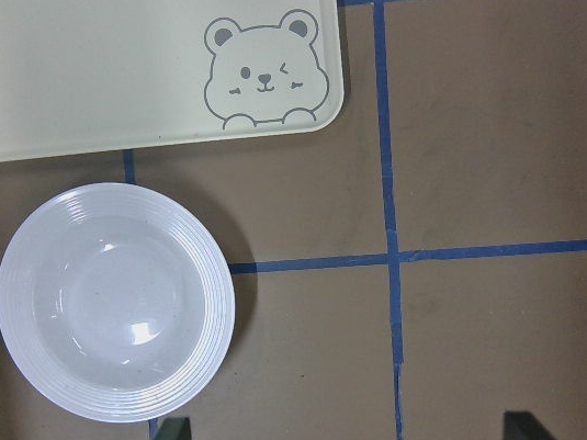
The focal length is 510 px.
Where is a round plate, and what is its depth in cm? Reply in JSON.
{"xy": [117, 306], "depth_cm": 49.5}
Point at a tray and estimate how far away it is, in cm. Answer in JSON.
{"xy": [70, 66], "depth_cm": 47.7}
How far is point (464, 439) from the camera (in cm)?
49.3
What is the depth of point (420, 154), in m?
0.471
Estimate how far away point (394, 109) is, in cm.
46.9
